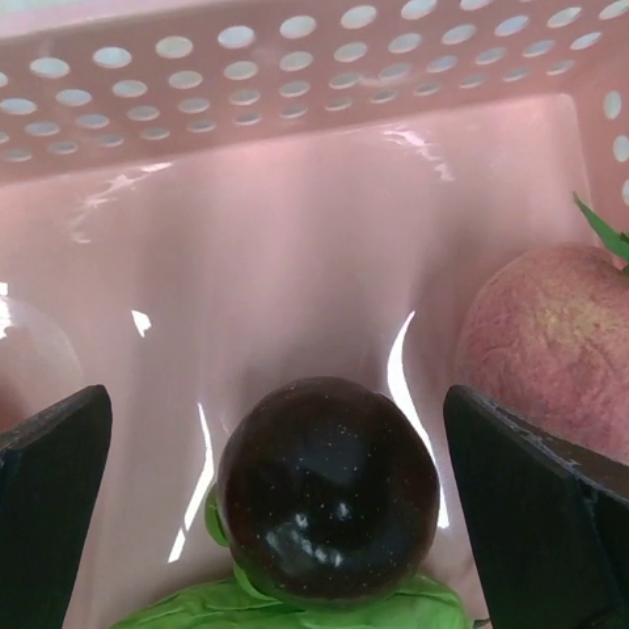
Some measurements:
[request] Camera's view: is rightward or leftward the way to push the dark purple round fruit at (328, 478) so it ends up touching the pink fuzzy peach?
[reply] Rightward
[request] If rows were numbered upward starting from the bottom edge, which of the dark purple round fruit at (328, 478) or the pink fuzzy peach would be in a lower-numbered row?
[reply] The dark purple round fruit
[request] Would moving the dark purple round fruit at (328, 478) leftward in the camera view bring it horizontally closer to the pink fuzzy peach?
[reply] No
